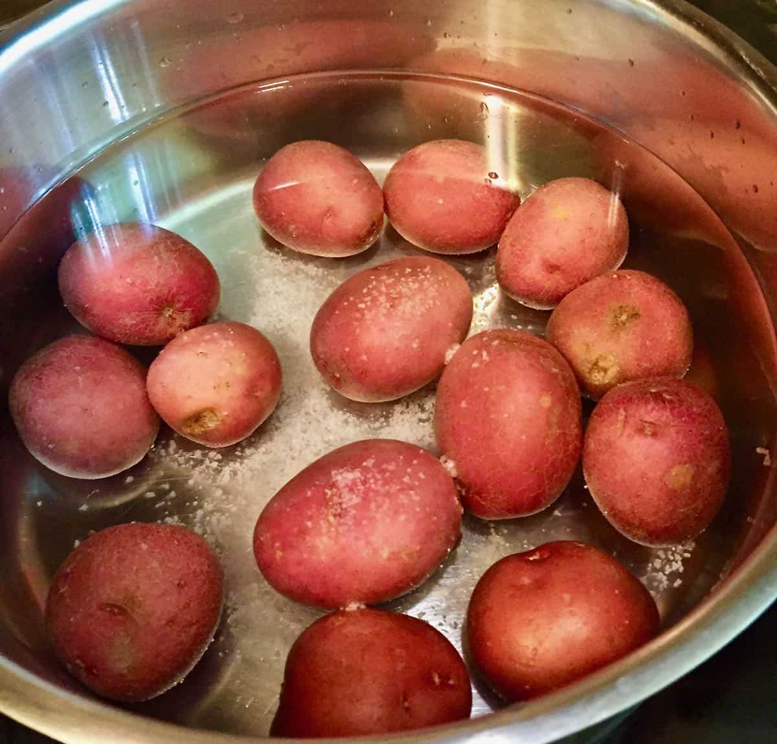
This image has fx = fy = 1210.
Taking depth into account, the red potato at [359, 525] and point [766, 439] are 14.4 cm apart.
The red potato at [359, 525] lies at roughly 35.5 cm from the camera.
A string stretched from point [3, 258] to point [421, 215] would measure 15.8 cm.
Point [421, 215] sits 45.0 cm from the camera.
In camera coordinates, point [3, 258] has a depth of 45.6 cm.
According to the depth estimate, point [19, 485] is 42.9 cm from the camera.
